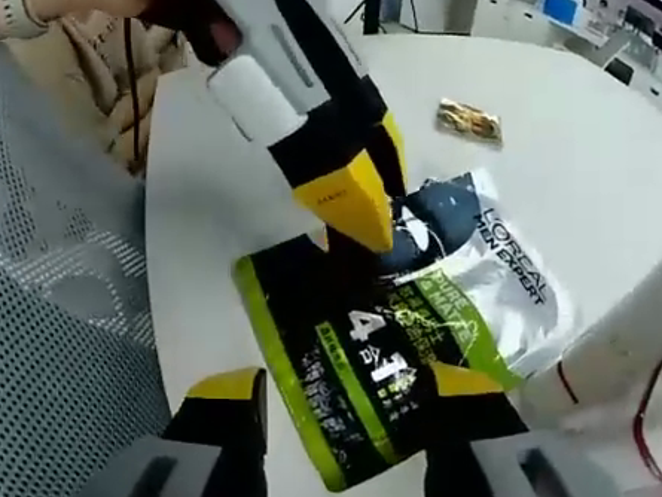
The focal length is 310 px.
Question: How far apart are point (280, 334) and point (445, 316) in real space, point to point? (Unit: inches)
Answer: It's about 3.0 in.

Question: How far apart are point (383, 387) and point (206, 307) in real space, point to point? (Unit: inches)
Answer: It's about 3.6 in.

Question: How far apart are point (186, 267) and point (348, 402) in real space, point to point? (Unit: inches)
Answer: It's about 4.3 in.

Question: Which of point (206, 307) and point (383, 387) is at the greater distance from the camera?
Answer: My answer is point (206, 307).

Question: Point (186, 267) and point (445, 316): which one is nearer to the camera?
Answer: The closer one is point (445, 316).

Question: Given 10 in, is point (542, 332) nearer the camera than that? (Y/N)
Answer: Y

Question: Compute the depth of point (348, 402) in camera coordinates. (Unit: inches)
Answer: 4.6 in.

